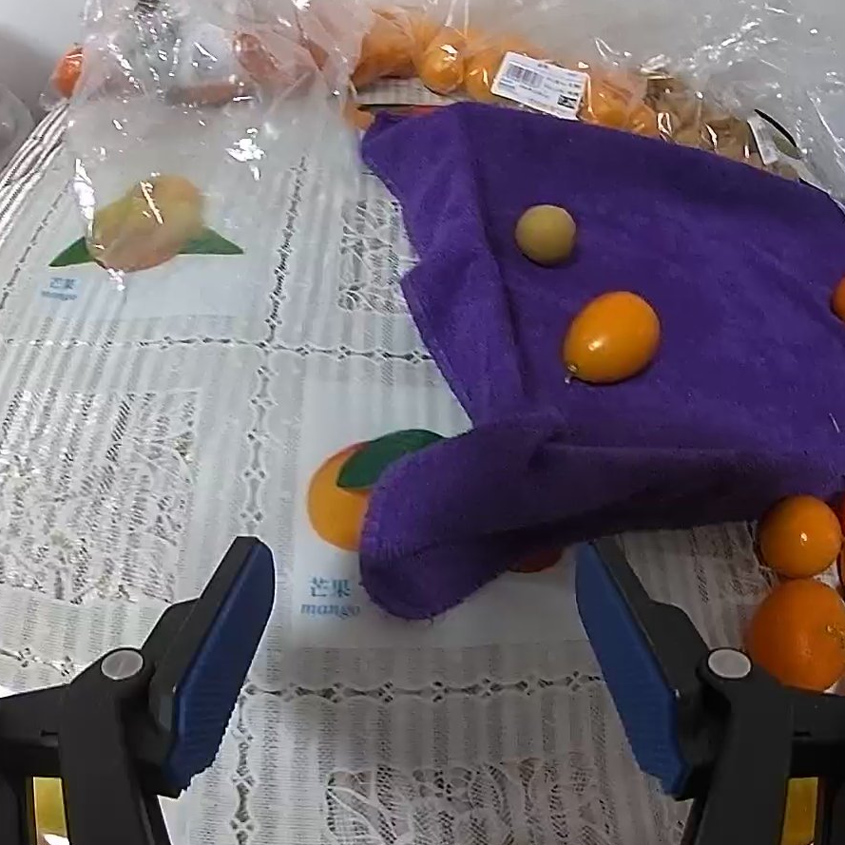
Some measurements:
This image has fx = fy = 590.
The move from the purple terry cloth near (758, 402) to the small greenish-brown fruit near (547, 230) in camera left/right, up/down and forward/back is 9.6 cm left, 7.3 cm up and 0.8 cm forward.
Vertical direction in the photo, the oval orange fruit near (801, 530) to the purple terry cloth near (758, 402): up.
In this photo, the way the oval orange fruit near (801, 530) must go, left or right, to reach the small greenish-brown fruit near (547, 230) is left.
